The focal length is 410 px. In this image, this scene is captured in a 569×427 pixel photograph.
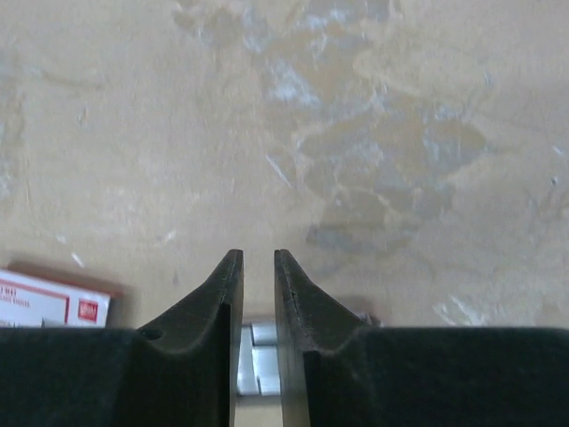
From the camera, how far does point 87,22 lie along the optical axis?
195 millimetres

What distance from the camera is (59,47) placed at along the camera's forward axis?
19.7 centimetres

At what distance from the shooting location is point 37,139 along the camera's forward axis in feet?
0.661

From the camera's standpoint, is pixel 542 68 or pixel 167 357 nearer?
pixel 167 357

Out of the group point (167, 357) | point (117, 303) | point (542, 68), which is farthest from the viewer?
point (117, 303)

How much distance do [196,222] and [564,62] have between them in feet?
0.590

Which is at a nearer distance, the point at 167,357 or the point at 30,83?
the point at 167,357

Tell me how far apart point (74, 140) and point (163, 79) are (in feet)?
0.182

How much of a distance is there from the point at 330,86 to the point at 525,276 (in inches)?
4.89

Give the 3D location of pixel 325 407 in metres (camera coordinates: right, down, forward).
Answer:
(0.005, 0.026, 0.054)

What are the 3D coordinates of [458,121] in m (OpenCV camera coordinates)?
(0.078, -0.041, 0.187)

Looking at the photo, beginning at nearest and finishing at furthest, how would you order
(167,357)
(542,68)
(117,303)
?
1. (167,357)
2. (542,68)
3. (117,303)

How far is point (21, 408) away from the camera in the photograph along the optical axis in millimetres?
29

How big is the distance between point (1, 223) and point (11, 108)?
0.199ft

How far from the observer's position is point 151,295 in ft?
0.669

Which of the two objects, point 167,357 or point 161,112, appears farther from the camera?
point 161,112

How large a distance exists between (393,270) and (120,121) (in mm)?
151

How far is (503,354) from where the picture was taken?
0.034 metres

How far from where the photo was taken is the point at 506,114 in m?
0.185

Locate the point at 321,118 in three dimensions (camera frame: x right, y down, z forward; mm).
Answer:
(17, -44, 191)

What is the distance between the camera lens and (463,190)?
0.189 metres

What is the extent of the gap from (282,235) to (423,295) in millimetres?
72

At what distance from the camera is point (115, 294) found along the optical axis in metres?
0.203
